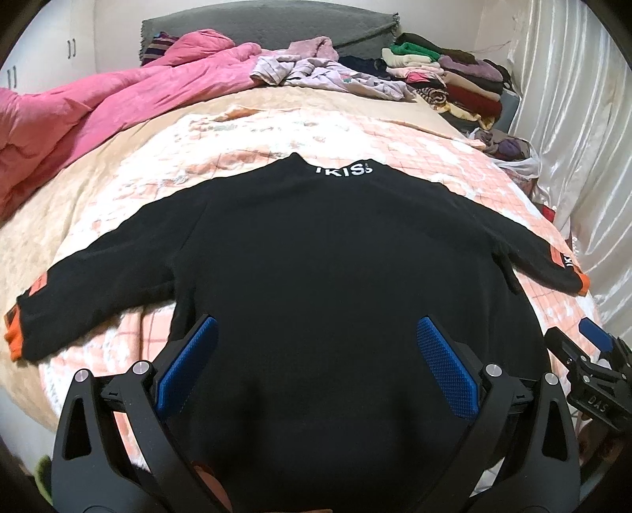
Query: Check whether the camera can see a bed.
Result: Yep
